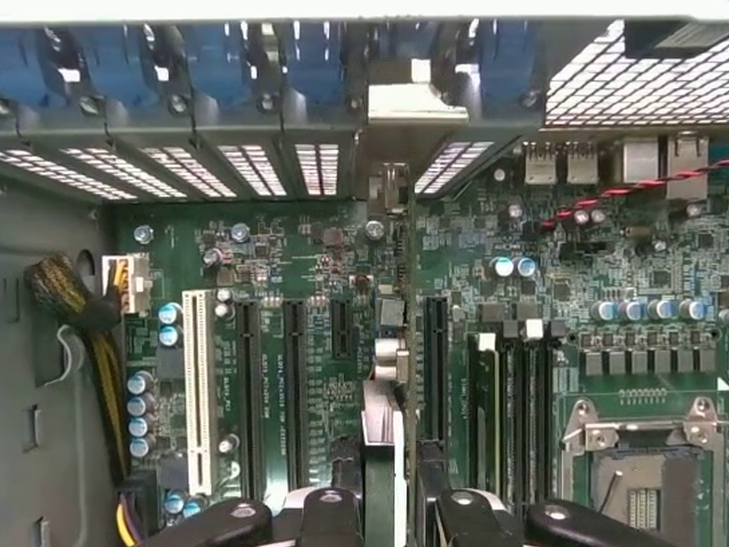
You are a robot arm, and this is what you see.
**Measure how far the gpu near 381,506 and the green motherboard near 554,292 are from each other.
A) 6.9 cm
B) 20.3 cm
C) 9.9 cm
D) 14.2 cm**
D

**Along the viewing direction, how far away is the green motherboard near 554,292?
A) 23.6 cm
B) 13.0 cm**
A

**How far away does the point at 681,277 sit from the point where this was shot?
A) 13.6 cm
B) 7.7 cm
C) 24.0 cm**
C

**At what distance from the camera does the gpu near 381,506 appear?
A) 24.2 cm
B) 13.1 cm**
B

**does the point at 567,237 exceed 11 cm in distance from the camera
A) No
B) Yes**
B

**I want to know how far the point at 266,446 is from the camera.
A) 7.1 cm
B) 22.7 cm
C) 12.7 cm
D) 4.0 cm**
B

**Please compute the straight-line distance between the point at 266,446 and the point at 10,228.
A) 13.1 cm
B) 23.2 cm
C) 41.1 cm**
A

